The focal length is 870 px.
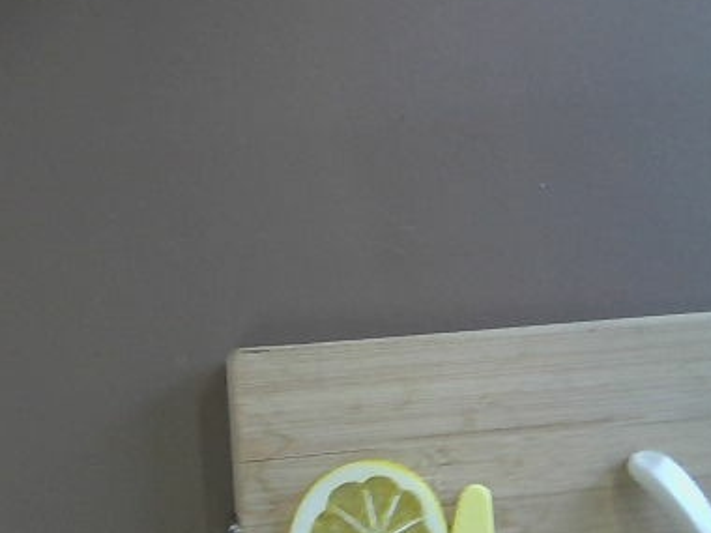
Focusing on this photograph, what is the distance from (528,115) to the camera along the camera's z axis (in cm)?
37.8

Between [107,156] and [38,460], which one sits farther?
[107,156]

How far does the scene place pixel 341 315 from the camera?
340 millimetres

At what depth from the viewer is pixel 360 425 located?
1.039 feet

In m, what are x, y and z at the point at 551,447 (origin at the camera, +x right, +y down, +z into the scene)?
(0.074, 0.069, 0.335)

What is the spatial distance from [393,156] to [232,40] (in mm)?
80

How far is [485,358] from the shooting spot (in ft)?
1.101

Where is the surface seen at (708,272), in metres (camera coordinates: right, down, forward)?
(0.149, 0.003, 0.384)

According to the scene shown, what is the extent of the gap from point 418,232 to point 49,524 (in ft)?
0.587

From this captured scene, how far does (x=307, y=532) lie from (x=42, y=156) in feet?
0.559

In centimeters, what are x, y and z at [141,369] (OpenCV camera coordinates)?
(-7.9, 3.8, 31.6)

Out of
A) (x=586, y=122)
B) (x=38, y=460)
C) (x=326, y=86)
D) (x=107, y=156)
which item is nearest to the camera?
(x=38, y=460)

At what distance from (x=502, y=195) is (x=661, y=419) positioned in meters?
0.109

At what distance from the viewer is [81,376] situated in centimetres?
31.1

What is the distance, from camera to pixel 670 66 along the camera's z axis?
0.400 m

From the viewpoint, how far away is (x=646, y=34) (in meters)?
0.400

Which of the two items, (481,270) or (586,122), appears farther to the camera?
(586,122)

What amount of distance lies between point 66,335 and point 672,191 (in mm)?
259

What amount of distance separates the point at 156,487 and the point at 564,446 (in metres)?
0.154

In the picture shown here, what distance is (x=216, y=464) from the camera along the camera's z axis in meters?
0.316

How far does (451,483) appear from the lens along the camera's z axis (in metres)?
0.322

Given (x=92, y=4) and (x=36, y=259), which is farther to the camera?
(x=92, y=4)

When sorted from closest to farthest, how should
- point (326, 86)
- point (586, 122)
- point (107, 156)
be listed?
1. point (107, 156)
2. point (326, 86)
3. point (586, 122)
